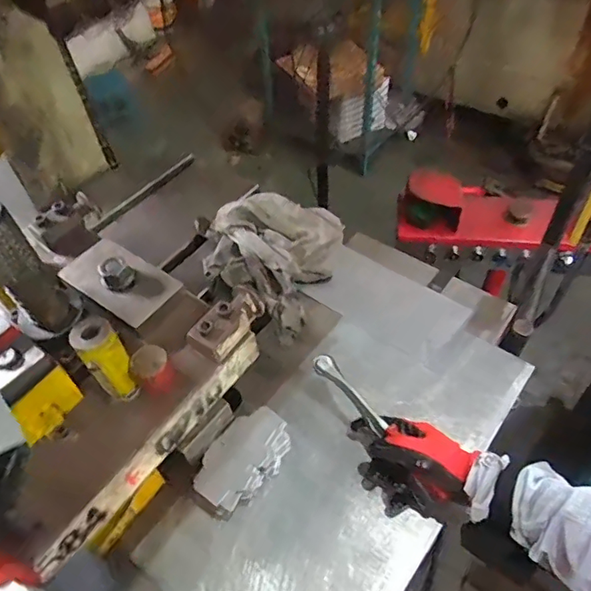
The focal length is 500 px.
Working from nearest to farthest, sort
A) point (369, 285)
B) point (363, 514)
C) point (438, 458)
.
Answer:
point (438, 458)
point (363, 514)
point (369, 285)

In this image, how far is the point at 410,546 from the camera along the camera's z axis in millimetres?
559

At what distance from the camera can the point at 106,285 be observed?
24.51 inches

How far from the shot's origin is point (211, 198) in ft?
3.650

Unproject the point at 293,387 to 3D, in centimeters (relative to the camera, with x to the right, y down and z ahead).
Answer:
(-0.2, 12.8, 69.9)

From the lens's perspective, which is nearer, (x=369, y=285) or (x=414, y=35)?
(x=369, y=285)

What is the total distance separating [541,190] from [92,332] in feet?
8.731

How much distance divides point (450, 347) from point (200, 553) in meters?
0.428

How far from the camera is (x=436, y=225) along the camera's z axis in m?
1.213

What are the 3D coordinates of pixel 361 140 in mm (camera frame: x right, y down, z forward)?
(340, -806, 2615)

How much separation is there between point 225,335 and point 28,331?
8.35 inches

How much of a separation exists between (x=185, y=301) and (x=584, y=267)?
1034mm

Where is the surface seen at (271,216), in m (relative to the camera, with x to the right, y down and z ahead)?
(-0.041, -0.132, 0.841)

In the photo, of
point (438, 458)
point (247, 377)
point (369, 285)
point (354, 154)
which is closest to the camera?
point (438, 458)

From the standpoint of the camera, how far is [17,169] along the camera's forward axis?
2.957ft

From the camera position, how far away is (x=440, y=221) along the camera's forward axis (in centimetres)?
120.4

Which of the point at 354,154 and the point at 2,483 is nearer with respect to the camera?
the point at 2,483

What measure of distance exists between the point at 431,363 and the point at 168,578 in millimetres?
429

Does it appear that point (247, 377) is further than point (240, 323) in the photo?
Yes

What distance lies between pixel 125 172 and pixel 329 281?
22.88 inches

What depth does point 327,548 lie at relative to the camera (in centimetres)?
57.0

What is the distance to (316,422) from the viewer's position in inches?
26.30

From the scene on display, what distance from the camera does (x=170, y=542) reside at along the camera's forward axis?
57.3 centimetres
